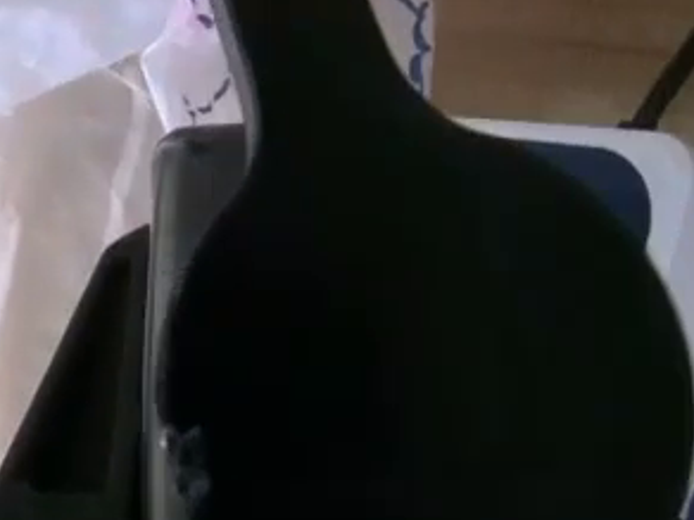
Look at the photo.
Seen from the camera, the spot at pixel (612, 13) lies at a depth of twenty-two centimetres.
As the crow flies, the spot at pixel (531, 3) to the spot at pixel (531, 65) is two centimetres.
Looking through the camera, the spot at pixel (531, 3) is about twenty-three centimetres away.
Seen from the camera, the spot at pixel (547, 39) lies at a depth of twenty-two centimetres.
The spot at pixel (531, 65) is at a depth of twenty-two centimetres.
